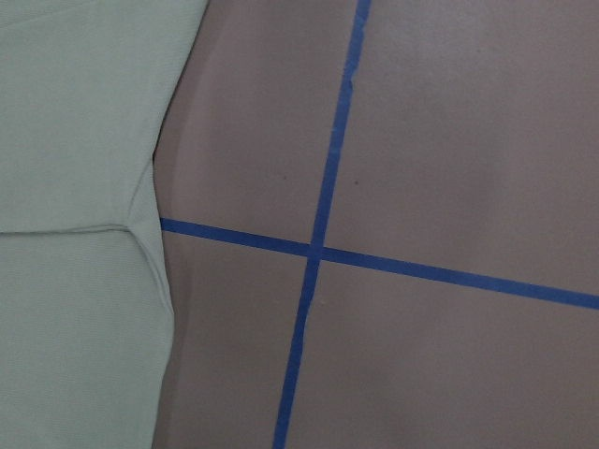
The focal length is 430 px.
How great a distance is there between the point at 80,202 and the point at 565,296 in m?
0.38

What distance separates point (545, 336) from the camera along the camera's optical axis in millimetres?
313

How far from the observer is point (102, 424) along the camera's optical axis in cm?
34.4

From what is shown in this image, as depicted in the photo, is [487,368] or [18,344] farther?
[18,344]

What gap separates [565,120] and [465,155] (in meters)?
0.07

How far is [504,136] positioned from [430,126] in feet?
0.18

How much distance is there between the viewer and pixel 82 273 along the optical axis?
0.35 metres

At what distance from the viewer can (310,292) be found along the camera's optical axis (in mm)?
330

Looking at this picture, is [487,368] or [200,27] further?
[200,27]

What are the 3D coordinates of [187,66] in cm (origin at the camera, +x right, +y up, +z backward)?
(-8.9, 12.4, -34.2)

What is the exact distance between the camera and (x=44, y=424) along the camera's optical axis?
0.35 metres

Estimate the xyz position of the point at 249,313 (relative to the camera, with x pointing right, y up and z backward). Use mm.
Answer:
(-40, -70, -335)

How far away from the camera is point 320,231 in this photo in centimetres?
33.0

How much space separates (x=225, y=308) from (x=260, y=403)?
7.8 centimetres

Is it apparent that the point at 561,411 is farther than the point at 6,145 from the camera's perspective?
No

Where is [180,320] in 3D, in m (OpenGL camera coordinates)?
(-0.095, -0.077, -0.341)

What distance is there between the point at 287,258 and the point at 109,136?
172 mm

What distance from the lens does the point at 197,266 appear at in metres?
0.34

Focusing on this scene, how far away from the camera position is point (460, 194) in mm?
320

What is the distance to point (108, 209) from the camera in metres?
0.34

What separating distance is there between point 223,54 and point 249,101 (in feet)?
0.14
